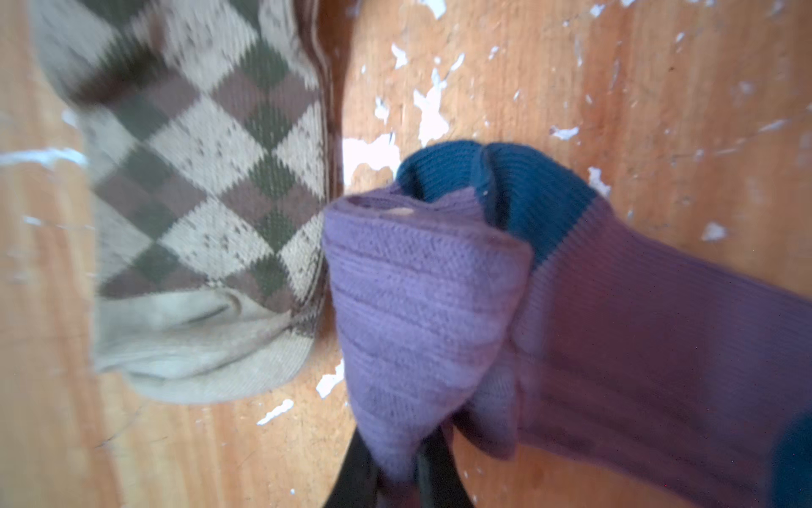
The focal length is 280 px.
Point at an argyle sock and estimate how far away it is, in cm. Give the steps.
Pixel: (193, 85)
Opposite edges: (94, 202), (331, 192)
Apparent size = sqrt((331 - 94)^2 + (202 - 192)^2) = 237 px
Real size ≈ 8.0 cm
Depth = focal length * real size / apparent size = 280 * 8.0 / 237 = 9.5 cm
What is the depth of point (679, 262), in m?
0.100
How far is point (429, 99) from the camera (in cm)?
9.5
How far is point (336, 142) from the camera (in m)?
0.099
